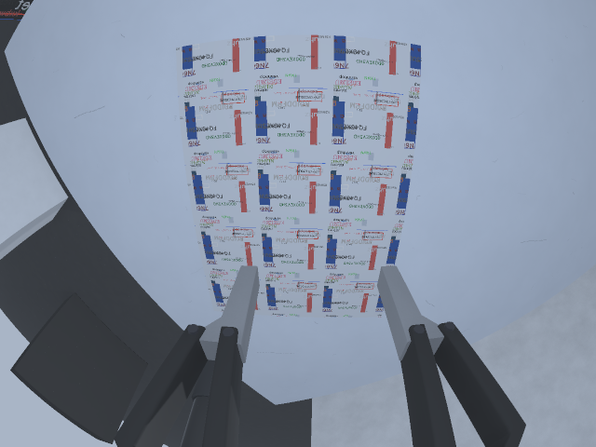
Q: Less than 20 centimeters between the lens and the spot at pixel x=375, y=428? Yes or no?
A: No
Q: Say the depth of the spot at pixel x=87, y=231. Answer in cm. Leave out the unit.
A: 123.0
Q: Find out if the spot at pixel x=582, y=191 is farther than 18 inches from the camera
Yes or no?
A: No
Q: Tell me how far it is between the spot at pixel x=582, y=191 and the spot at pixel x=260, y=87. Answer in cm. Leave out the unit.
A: 41.5
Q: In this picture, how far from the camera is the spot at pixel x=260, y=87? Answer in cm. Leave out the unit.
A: 20.3
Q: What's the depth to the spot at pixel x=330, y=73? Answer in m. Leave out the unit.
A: 0.196
